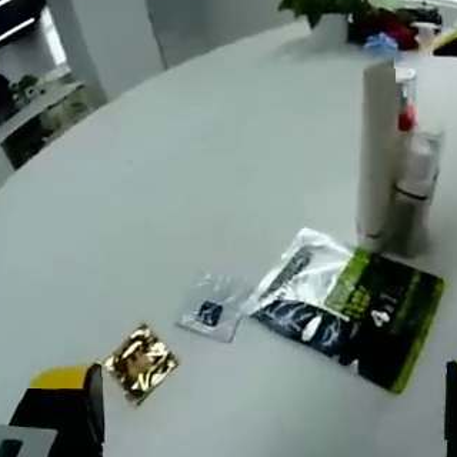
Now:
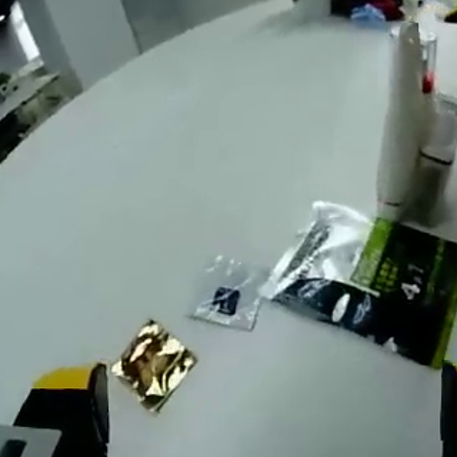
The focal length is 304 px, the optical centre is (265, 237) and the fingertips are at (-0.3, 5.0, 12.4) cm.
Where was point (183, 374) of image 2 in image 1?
[165, 374]
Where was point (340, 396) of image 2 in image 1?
[303, 409]
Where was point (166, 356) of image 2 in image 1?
[152, 357]
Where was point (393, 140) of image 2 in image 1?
[367, 176]
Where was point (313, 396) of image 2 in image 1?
[278, 406]
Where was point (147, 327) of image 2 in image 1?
[139, 330]
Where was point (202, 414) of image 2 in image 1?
[182, 413]
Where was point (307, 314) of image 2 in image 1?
[281, 332]
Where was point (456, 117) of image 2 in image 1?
[432, 153]
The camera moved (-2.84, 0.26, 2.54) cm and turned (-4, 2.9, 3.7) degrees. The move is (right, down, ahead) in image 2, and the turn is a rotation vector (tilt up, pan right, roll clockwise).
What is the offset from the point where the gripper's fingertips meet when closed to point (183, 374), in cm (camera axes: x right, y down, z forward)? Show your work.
Match in image 1: (165, 374)
Lens distortion: too large to triangulate
Depth by eye ≈ 21.7 cm
Right of the camera ≈ -6.5 cm
Down from the camera ≈ 10.9 cm
Offset = (right, down, depth) - fingertips = (-6.5, 10.9, 21.7) - (-0.3, 5.0, 12.4) = (-6.2, 5.9, 9.3) cm
Between the fingers? no
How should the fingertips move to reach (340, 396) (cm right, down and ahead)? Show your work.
Match in image 1: (303, 409)
Lens distortion: too large to triangulate
Depth by eye ≈ 18.8 cm
Right of the camera ≈ 5.3 cm
Down from the camera ≈ 11.2 cm
Offset = (right, down, depth) - fingertips = (5.3, 11.2, 18.8) - (-0.3, 5.0, 12.4) = (5.6, 6.2, 6.4) cm
Between the fingers? no
